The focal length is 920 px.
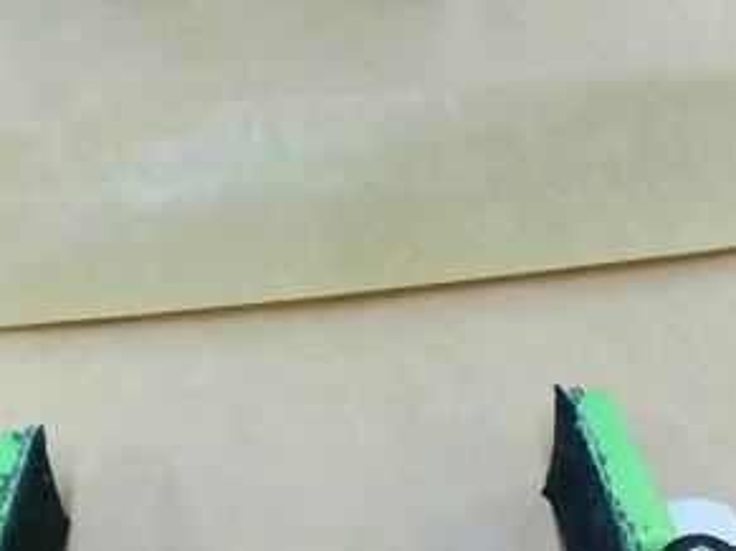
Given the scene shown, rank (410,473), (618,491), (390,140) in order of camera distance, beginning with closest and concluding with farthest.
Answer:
(618,491) → (410,473) → (390,140)

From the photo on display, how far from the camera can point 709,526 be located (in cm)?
11.0

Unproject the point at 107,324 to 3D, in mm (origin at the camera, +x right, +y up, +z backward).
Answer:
(-49, -10, -169)

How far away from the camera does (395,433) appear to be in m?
0.157

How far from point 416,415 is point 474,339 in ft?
0.060

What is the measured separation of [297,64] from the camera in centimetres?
20.2

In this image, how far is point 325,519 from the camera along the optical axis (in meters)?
0.145

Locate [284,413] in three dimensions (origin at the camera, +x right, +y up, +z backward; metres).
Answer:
(-0.014, -0.024, -0.159)

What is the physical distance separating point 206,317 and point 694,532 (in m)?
0.098

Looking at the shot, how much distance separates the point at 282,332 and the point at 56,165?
6.6cm

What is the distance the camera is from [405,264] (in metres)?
0.174

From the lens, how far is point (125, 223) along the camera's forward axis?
0.182 meters

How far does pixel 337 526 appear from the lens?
14.4cm

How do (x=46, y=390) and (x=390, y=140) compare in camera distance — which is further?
(x=390, y=140)

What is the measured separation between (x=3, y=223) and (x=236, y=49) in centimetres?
6.7

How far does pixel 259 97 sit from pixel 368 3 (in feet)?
0.123

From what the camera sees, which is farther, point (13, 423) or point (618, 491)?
point (13, 423)

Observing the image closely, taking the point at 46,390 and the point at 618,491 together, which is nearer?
the point at 618,491

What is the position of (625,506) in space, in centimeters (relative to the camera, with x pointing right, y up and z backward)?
(3.3, -2.9, -11.2)

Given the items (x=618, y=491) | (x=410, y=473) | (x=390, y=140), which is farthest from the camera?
(x=390, y=140)

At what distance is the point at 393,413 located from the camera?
0.521ft

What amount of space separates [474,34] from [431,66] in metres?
0.014

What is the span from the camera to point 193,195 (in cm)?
18.5
